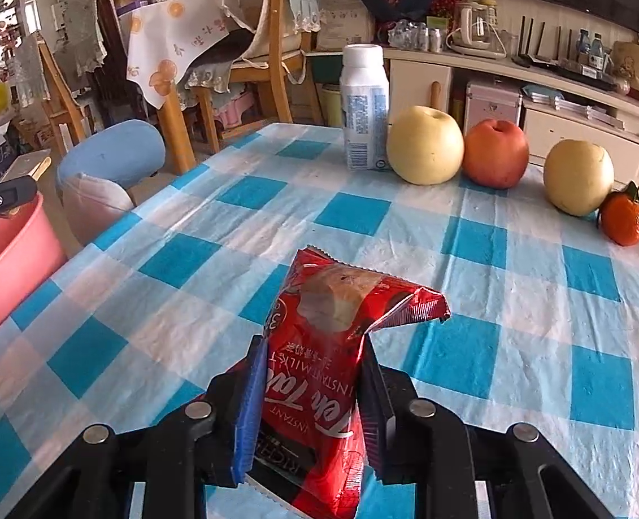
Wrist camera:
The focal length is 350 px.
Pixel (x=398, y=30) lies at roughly 108.3 centimetres from the camera.
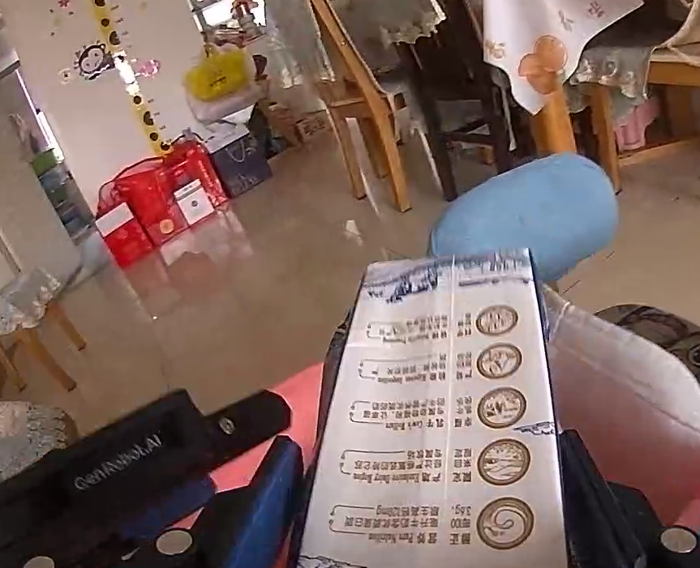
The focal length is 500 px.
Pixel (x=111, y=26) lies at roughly 256.0 centimetres from the camera.
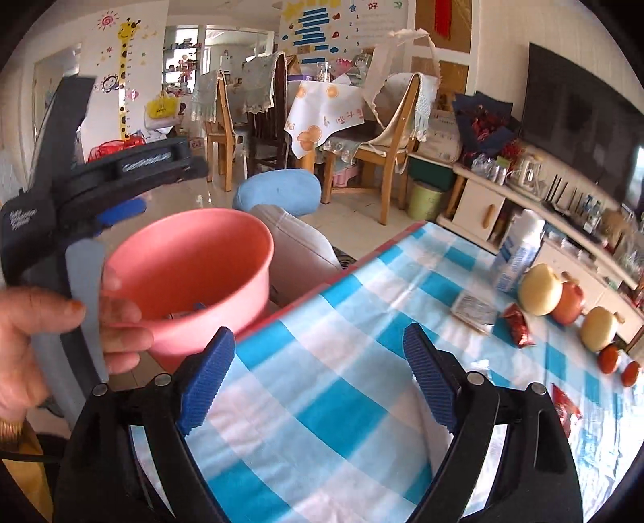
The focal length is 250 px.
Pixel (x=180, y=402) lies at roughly 6.1 centimetres from the camera.
